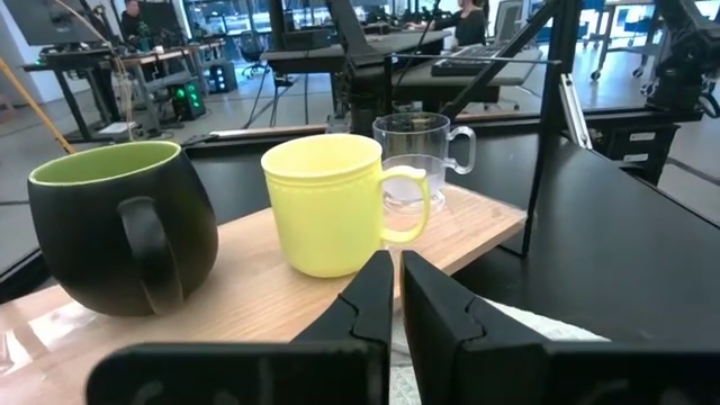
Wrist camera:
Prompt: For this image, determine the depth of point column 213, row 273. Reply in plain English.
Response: The distance between the lens and point column 213, row 273 is 0.300 meters.

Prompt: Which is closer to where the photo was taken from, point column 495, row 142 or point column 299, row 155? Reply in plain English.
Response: Between point column 495, row 142 and point column 299, row 155, the one that comes first in depth is point column 299, row 155.

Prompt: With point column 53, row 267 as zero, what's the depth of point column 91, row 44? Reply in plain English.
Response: Behind point column 53, row 267, at a greater camera distance, sits point column 91, row 44, by 3.385 meters.

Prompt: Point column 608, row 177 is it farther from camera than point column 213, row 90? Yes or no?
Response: no

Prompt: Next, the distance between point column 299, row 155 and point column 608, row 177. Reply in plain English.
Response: Measured in 3D, the distance from point column 299, row 155 to point column 608, row 177 is 0.431 meters.

